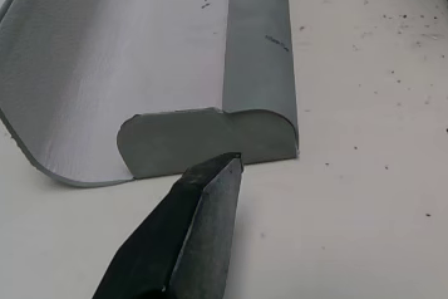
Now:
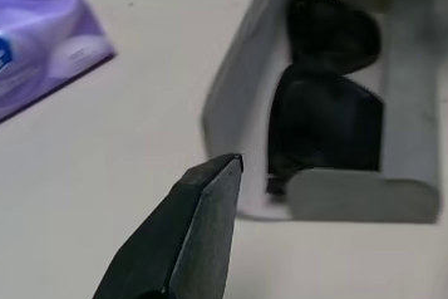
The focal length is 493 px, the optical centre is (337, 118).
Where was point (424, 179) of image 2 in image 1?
[277, 109]
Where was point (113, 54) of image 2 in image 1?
out of view
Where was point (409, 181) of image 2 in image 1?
[257, 113]
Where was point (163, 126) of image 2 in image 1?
out of view
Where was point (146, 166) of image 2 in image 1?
out of view
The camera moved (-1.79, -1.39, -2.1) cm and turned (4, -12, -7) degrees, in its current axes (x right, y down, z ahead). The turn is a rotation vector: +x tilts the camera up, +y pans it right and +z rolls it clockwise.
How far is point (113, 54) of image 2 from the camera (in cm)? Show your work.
Match in image 1: out of view, so can't triangulate
Depth by eye ≈ 30.2 cm
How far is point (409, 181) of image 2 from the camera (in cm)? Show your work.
Match in image 1: (257, 113)
Lens distortion: small
With the camera's turn undone = (257, 113) rotated by (-4, 12, 7) degrees = (360, 144)
Parallax in x = 360 - 409 = -49 px
Pixels from centre = 360 - 337 = 23 px
Depth = (focal length × move right - pixels from centre × move ahead) / parallax = (493 × (-1.79) - 23 × (-2.1)) / (-49) = (-882.47 - (-48.3)) / (-49) = -834.17 / (-49) = 17.0 cm
